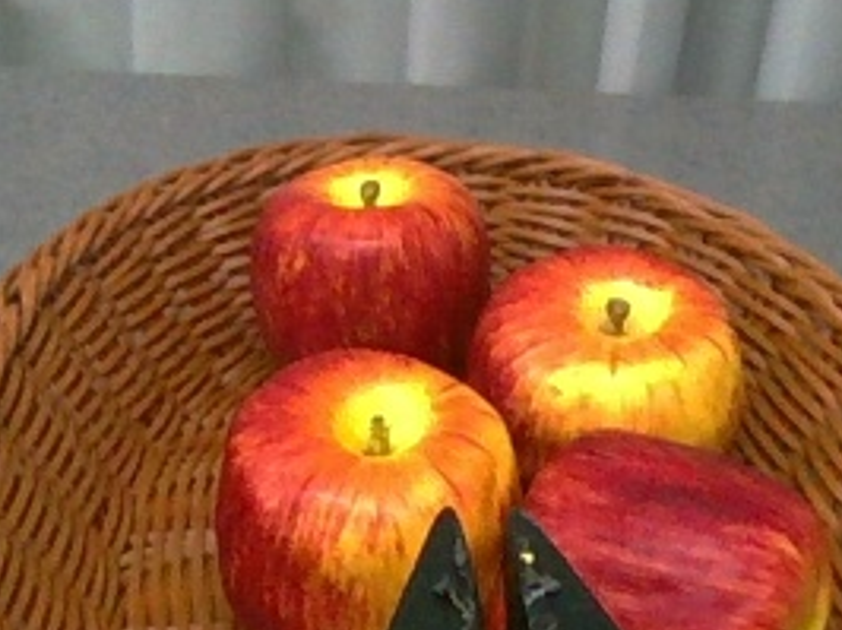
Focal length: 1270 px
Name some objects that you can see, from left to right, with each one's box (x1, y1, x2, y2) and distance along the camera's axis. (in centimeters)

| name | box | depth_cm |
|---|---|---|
| red apple | [250, 158, 491, 374] | 33.6 |
| red apple | [465, 247, 744, 478] | 30.7 |

